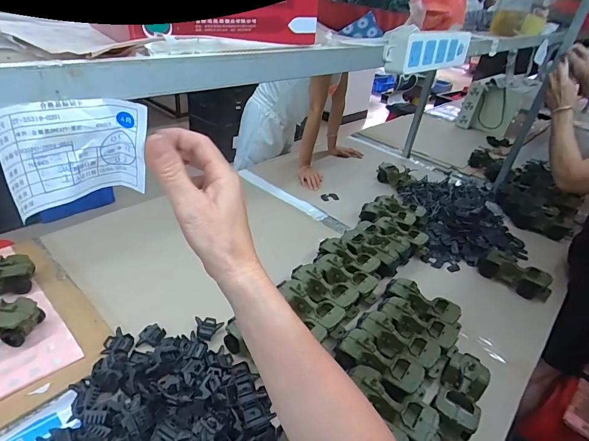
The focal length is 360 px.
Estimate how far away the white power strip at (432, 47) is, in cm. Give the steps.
Edge pixels: (383, 49), (466, 57)
Physical size: about 12.6 cm
Apparent size = sqrt((466 - 383)^2 + (57 - 49)^2) = 83 px
Depth = focal length * physical size / apparent size = 360 * 12.6 / 83 = 54.7 cm
